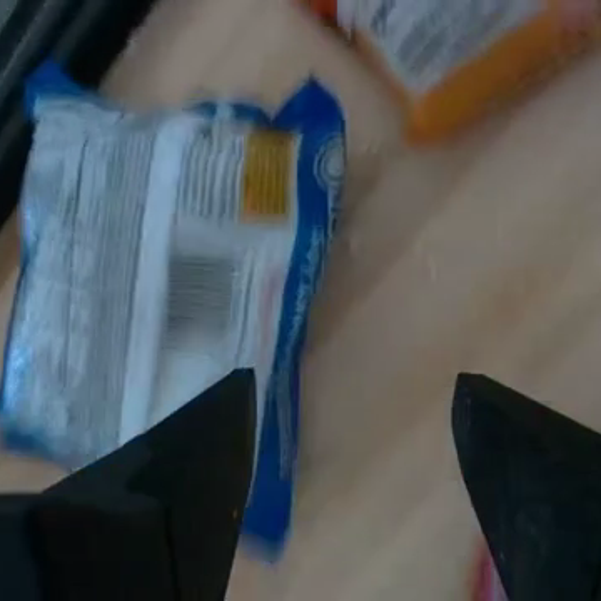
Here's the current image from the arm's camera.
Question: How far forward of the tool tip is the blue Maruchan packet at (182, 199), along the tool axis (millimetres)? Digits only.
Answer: 42

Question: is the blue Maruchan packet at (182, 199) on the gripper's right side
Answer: No.

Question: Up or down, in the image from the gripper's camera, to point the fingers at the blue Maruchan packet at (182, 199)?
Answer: up

